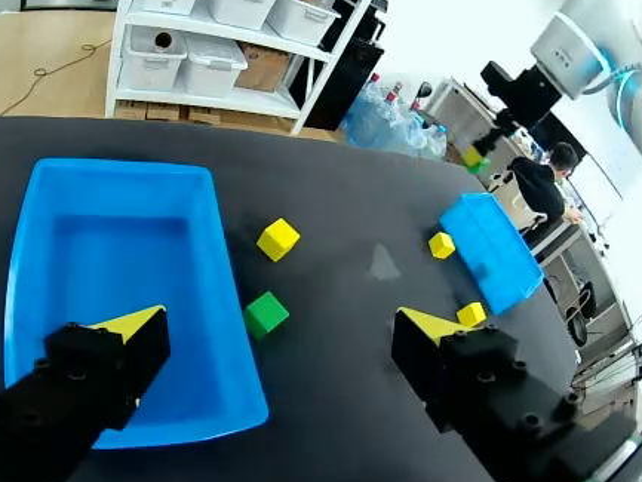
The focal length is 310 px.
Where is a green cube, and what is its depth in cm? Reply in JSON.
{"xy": [263, 313], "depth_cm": 26.8}
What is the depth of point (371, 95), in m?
1.893
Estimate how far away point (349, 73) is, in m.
1.790
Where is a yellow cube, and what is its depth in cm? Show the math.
Position in the image: (280, 236)
Edge pixels: (264, 252), (291, 225)
Span in pixels = sqrt((291 - 264)^2 + (252 - 225)^2) = 38 px
Real span ≈ 4.2 cm
Distance = focal length * real span / span in pixels = 310 * 4.2 / 38 = 34.3 cm
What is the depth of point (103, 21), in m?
1.997
